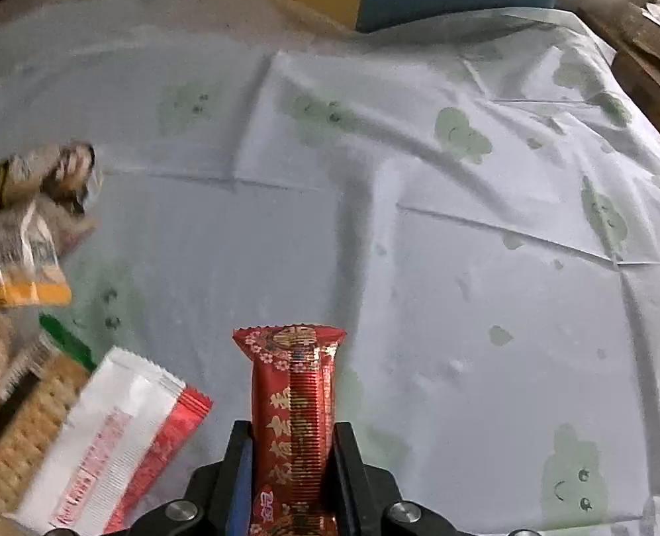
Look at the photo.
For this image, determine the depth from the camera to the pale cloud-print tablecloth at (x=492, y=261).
8.5 inches.
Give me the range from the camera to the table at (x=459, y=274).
8.2 inches.
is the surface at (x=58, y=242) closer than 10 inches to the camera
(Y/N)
Y.
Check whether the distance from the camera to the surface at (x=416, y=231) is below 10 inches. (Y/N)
Y.
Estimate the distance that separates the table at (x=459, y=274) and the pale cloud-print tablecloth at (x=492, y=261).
1.0 inches.
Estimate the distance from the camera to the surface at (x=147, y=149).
9.1 inches.
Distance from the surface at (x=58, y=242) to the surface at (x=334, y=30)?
27.7 inches.
